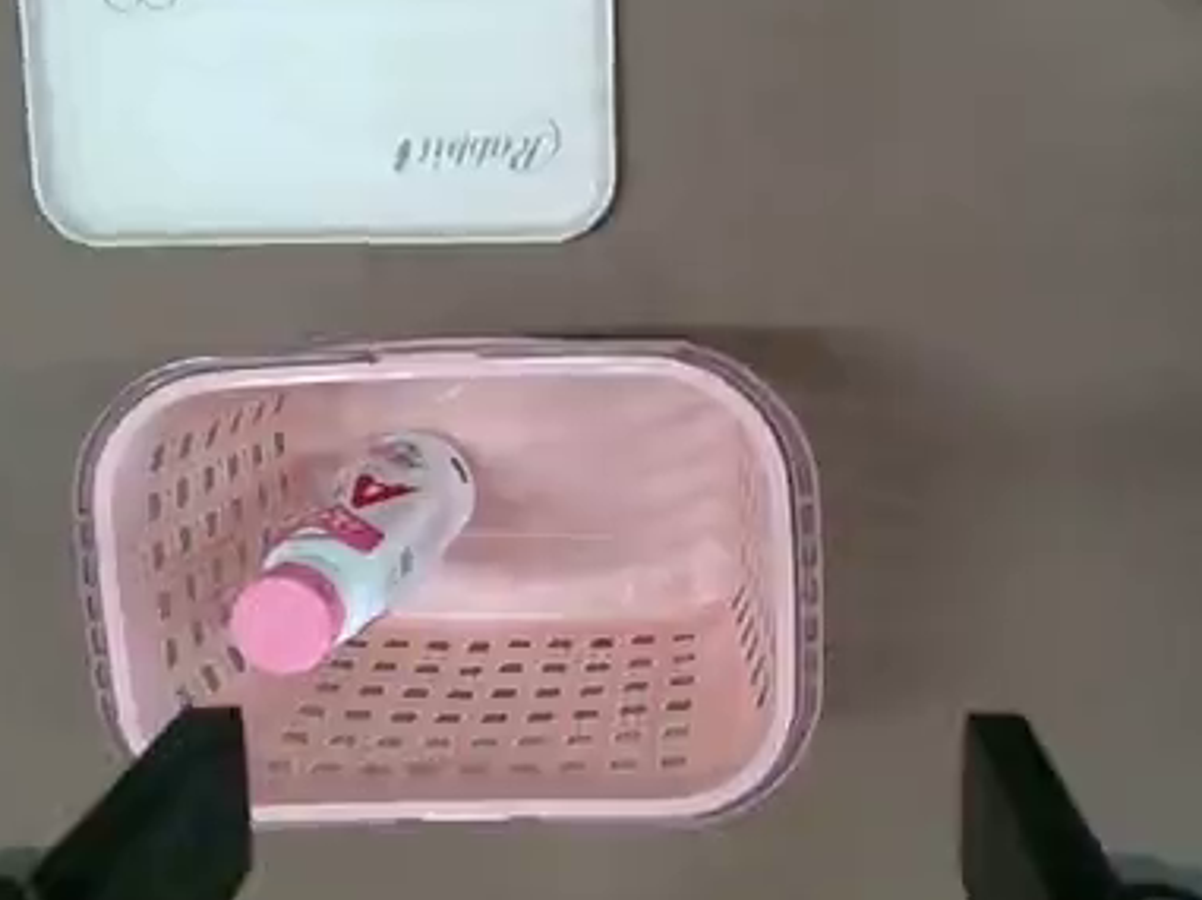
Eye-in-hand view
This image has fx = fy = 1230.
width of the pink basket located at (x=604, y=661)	8 in.
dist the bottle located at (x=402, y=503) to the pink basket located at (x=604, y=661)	6 in.
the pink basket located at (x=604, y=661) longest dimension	12 in.
